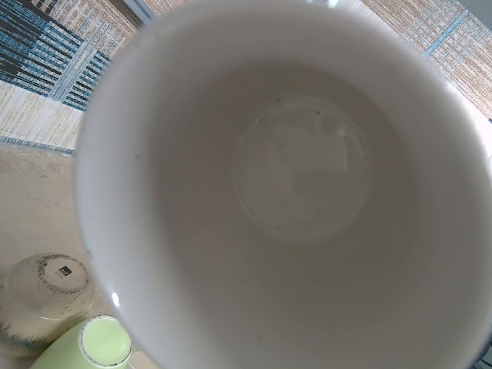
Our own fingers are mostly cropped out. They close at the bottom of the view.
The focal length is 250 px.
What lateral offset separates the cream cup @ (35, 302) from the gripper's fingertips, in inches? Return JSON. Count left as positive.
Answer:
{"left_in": 9.0}
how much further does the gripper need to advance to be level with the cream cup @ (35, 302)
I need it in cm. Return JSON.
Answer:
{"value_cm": 13.0}
